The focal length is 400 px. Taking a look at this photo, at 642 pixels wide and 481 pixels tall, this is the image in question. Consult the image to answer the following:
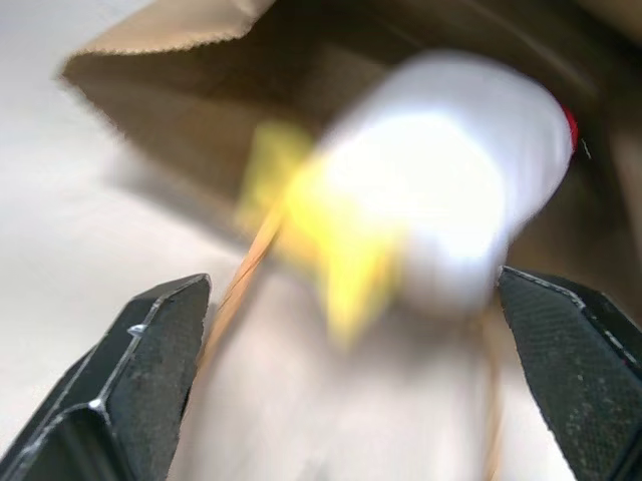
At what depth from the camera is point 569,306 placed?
0.240 feet

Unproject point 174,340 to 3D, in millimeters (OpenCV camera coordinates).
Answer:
(-28, 20, 79)

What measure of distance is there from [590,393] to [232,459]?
0.265 ft

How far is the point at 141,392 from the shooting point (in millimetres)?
65

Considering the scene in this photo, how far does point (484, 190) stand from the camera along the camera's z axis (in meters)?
0.10

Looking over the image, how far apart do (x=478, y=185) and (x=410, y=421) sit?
6.9 centimetres

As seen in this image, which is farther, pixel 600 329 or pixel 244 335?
pixel 244 335

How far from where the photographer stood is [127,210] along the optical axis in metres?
0.12

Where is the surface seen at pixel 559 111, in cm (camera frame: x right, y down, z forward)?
(8.2, -4.3, 13.1)

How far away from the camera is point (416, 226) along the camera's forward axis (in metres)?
0.09

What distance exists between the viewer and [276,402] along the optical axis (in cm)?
10.7

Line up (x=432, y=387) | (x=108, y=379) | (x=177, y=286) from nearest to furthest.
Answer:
(x=108, y=379)
(x=177, y=286)
(x=432, y=387)

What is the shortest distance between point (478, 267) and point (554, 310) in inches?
0.79

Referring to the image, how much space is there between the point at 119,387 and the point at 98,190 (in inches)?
2.92

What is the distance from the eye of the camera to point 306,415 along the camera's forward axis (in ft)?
0.35

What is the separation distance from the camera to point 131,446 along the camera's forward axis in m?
0.06

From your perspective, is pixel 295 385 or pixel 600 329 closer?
pixel 600 329

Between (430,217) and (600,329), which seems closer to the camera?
(600,329)

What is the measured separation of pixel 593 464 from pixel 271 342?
0.248 ft

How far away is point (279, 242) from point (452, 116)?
5.9 cm

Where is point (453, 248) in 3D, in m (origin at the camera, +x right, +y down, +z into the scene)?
(0.033, 0.002, 0.094)

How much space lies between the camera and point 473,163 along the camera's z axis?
0.333 ft

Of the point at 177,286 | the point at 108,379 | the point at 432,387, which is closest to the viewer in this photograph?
the point at 108,379
